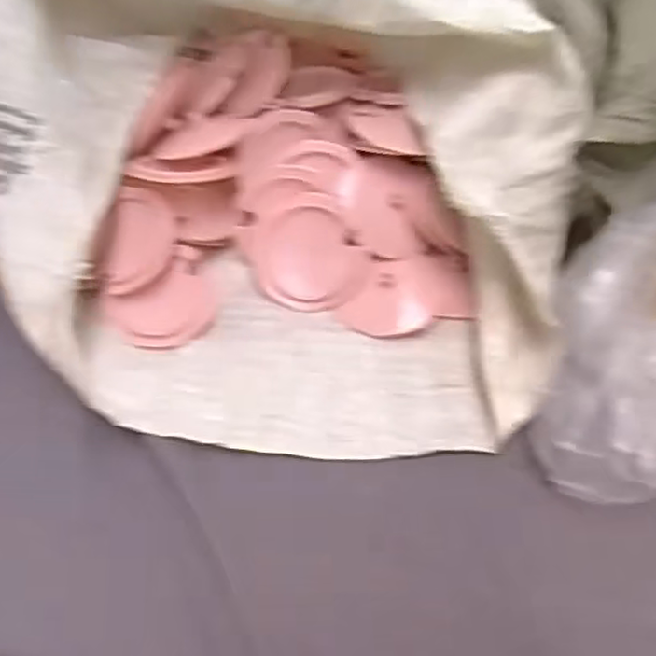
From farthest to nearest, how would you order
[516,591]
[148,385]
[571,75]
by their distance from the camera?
1. [571,75]
2. [148,385]
3. [516,591]

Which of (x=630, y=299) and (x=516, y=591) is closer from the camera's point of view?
(x=516, y=591)

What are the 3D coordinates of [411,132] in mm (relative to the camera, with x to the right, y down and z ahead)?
(55, -131, 467)

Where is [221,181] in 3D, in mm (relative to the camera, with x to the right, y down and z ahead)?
(-76, -104, 482)

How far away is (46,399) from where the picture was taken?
404 millimetres

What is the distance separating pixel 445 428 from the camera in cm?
41.0

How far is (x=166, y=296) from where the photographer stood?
45.7cm

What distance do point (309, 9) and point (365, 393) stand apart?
0.256 meters

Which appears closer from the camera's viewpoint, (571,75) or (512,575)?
(512,575)

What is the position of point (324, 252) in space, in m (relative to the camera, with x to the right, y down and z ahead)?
(-0.003, -0.051, 0.463)

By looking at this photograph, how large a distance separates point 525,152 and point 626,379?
0.518 feet

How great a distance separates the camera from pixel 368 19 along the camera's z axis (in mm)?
455

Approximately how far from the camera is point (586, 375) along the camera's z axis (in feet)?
1.310

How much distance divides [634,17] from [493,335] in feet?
0.687

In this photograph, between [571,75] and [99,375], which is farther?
[571,75]

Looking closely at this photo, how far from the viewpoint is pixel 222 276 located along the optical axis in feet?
1.555

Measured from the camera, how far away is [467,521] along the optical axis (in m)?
0.370

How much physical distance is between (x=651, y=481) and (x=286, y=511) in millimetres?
202

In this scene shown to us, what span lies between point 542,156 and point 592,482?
0.683ft

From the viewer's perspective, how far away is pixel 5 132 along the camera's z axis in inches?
17.79

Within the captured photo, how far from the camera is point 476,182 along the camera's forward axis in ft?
1.385

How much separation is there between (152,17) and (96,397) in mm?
421

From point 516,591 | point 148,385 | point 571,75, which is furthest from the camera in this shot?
point 571,75
